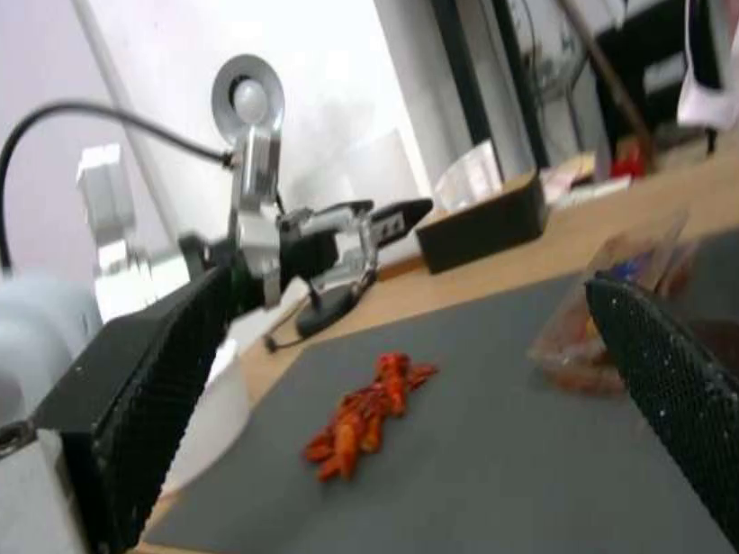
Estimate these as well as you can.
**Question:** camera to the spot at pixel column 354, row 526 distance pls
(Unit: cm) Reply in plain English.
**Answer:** Measured from the camera, the spot at pixel column 354, row 526 is 42.1 cm away.

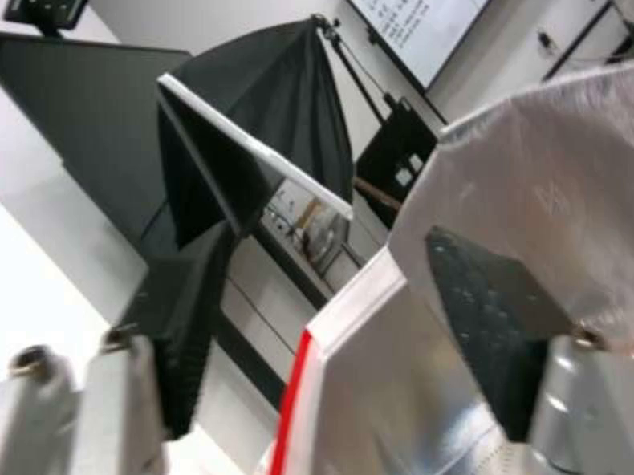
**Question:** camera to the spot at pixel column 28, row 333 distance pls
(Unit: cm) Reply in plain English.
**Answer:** Measured from the camera, the spot at pixel column 28, row 333 is 86.9 cm away.

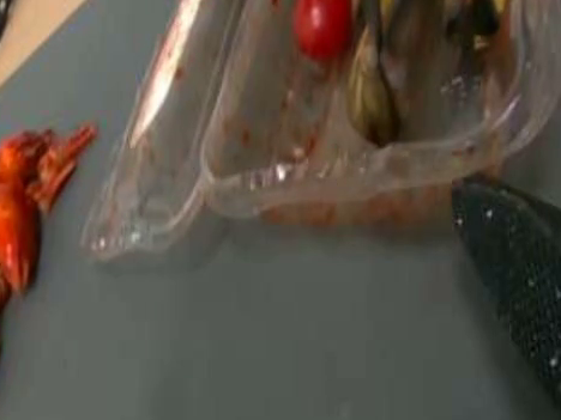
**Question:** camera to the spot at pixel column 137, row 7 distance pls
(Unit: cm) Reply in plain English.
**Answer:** Measured from the camera, the spot at pixel column 137, row 7 is 38.2 cm away.

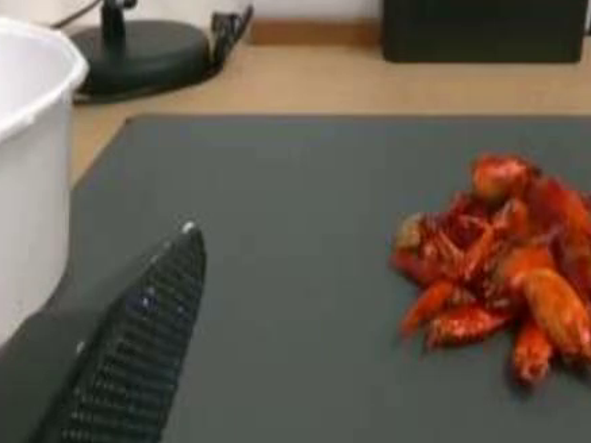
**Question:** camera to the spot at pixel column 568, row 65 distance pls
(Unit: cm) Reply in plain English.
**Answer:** Measured from the camera, the spot at pixel column 568, row 65 is 68.7 cm away.

